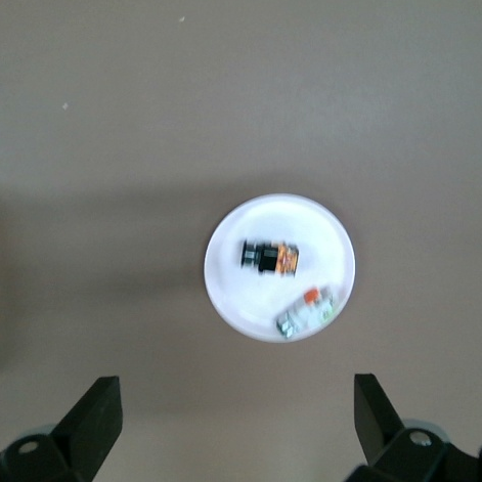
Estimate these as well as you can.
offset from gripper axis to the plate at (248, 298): Left 5 millimetres, down 57 millimetres.
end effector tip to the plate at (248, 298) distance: 343 millimetres.
